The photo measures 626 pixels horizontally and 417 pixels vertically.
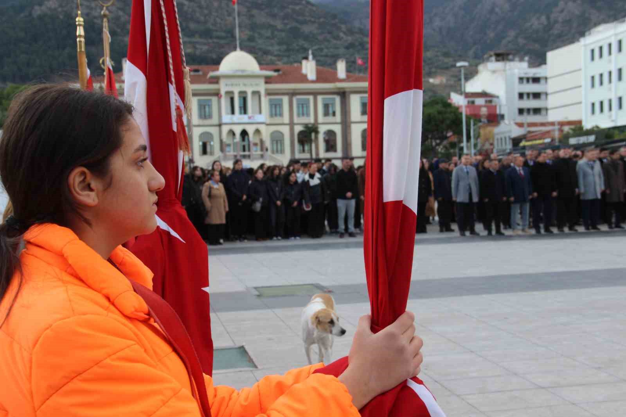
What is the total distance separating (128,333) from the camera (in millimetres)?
1229

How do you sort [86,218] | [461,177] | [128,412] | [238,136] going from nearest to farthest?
[128,412] < [86,218] < [461,177] < [238,136]

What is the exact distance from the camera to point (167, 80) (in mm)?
2891

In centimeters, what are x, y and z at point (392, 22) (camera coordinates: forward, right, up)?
(158, 19, 44)

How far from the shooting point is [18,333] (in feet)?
3.85

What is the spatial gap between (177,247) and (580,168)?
15.1 metres

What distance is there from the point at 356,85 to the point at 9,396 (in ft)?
240

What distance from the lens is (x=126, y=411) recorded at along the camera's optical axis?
114cm

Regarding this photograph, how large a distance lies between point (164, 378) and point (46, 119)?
556 mm

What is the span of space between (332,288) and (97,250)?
760 cm

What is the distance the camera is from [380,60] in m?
1.64

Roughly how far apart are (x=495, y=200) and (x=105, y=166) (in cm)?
1458

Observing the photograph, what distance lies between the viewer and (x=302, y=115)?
2950 inches

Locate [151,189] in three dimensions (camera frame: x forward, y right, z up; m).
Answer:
(1.49, -0.36, 0.04)

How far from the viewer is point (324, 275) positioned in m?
10.1

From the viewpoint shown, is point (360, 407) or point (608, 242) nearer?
point (360, 407)

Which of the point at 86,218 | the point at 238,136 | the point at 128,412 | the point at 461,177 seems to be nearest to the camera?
the point at 128,412

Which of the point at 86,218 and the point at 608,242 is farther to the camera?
the point at 608,242

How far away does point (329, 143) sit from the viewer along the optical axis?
76125 mm

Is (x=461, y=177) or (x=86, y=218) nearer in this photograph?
(x=86, y=218)

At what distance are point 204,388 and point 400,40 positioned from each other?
0.91 metres

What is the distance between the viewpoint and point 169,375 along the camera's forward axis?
4.19 feet

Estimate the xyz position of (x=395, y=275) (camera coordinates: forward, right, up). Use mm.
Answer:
(1586, 195, -159)
